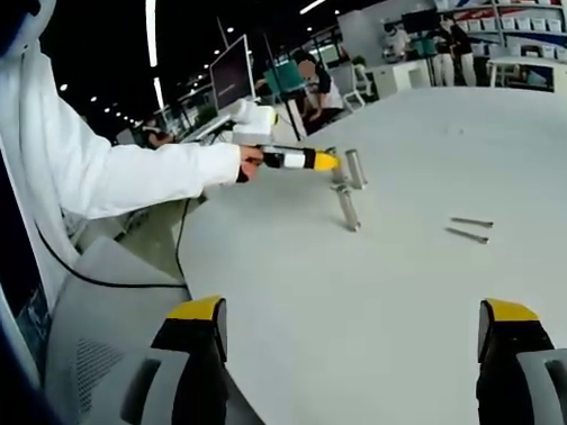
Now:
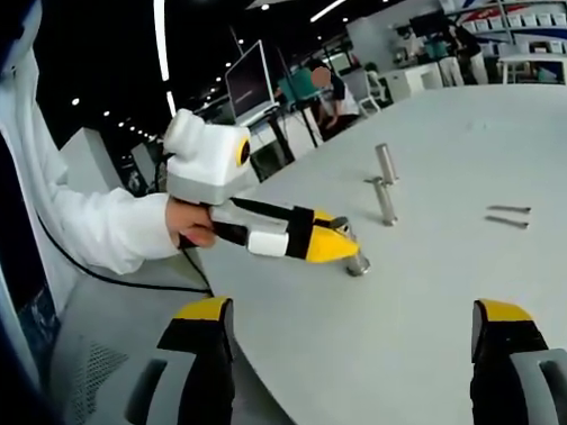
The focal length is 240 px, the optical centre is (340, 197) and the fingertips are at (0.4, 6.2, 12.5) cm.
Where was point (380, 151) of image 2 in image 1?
[350, 156]
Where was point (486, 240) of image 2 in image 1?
[443, 252]
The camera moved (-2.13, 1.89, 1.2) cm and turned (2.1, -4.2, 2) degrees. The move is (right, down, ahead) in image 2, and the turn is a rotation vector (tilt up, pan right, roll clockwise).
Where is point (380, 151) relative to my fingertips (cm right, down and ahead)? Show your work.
Same point in image 1: (350, 156)
Lens distortion: too large to triangulate
Depth ≈ 35.3 cm
Right of the camera ≈ 6.1 cm
Down from the camera ≈ -7.0 cm
Offset = (right, down, depth) − fingertips = (6.1, -7.0, 35.3) − (0.4, 6.2, 12.5) = (5.7, -13.2, 22.8) cm
Would the fingertips close on that exact spot? no
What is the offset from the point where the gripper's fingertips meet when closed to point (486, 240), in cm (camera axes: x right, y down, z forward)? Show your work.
Same point in image 1: (443, 252)
Lens distortion: too large to triangulate
Depth ≈ 21.0 cm
Right of the camera ≈ 14.9 cm
Down from the camera ≈ 4.4 cm
Offset = (right, down, depth) − fingertips = (14.9, 4.4, 21.0) − (0.4, 6.2, 12.5) = (14.5, -1.8, 8.5) cm
Would the fingertips close on that exact spot? no
